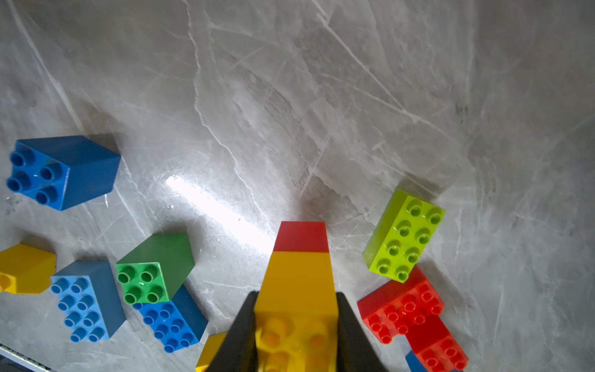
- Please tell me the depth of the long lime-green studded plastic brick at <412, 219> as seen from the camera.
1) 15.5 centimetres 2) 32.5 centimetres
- 1
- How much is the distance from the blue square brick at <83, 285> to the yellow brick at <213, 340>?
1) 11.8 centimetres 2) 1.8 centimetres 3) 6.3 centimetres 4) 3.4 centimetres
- 1
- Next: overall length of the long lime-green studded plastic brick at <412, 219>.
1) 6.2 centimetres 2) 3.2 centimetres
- 1
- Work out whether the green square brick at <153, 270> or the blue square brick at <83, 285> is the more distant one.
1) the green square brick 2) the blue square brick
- 2
